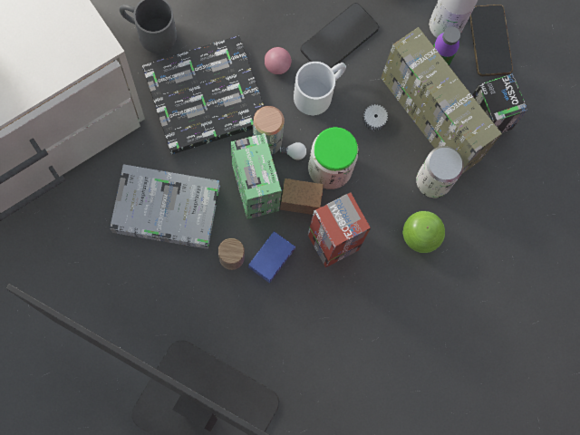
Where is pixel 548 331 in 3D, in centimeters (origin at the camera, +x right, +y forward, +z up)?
(46.5, 190.1, -20.5)

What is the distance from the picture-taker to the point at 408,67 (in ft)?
6.008

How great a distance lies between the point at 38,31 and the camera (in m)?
1.631

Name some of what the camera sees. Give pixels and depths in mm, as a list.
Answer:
- can (269, 126): 1825 mm

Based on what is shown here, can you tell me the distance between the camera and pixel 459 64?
200.6cm

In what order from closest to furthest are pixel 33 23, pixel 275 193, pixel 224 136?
pixel 33 23 → pixel 275 193 → pixel 224 136

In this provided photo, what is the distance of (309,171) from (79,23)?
514 millimetres

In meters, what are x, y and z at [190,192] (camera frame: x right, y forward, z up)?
(-0.178, 1.896, 0.045)

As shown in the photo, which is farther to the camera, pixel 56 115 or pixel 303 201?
pixel 303 201

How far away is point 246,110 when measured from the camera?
194.4 cm

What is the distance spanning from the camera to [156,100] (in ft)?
6.369

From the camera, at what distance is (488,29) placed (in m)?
2.015

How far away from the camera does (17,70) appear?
1.616 meters

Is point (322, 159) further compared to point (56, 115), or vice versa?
point (322, 159)

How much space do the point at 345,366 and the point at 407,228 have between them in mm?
268

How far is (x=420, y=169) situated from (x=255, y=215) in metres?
0.309

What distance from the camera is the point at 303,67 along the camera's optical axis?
1895mm

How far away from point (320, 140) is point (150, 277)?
15.47 inches
